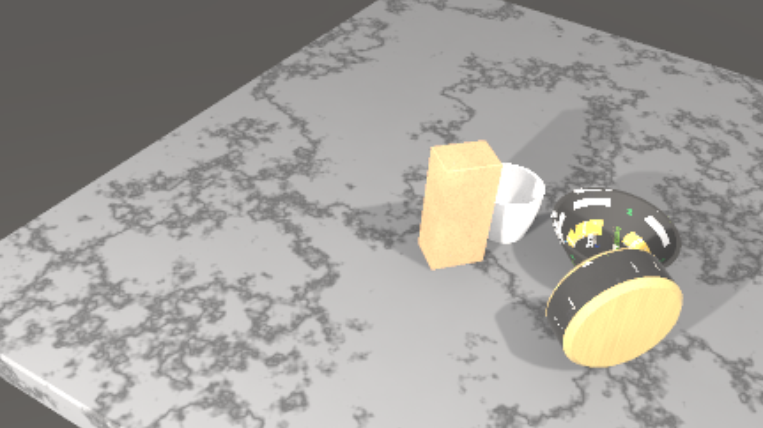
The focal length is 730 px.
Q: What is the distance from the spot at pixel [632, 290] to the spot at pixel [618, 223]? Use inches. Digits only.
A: 5.8
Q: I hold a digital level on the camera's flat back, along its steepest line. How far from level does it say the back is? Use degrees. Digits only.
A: 49
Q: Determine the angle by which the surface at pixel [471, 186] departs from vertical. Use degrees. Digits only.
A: 0
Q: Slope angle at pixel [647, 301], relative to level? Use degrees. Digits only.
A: 90
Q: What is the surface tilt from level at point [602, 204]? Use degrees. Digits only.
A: 58
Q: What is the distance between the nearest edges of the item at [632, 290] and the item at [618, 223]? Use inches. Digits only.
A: 0.3
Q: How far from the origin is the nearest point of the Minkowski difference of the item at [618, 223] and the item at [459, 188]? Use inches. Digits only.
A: 1.8
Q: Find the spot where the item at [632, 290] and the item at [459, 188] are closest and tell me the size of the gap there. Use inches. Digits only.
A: 3.2
